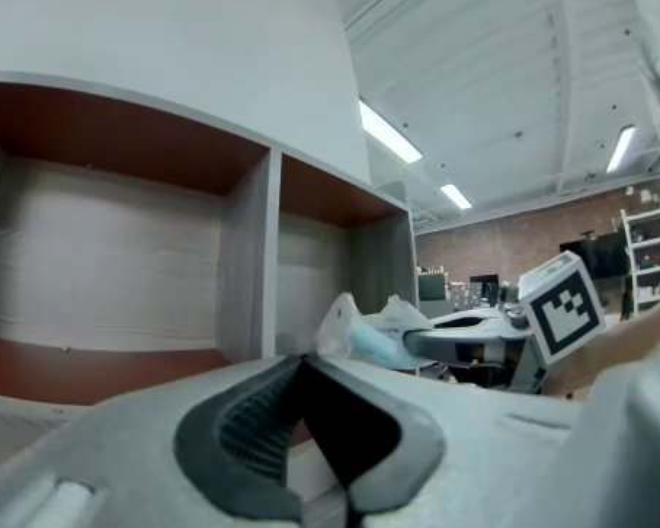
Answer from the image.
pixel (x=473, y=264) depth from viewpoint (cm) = 448
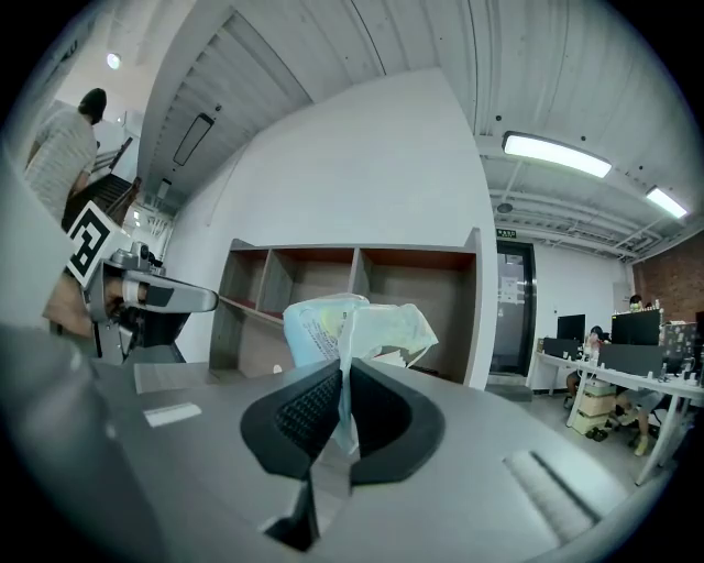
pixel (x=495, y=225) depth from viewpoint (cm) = 203
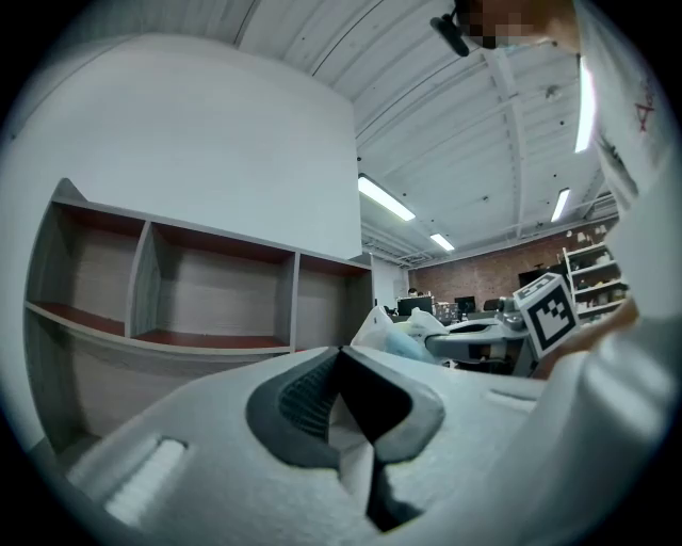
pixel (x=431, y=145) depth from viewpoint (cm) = 146
